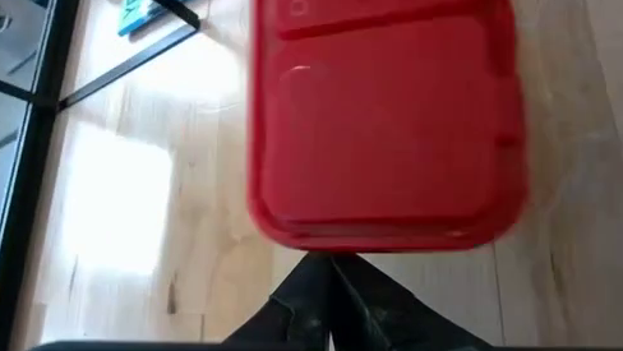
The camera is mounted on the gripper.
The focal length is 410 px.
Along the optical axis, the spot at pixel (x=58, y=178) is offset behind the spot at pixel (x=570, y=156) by 224 mm.
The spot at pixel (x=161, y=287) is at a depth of 228 mm.
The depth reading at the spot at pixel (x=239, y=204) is 211 mm.
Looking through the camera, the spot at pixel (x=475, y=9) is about 66 mm away.
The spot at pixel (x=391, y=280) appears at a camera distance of 81 mm.
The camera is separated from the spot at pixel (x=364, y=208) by 68 mm.
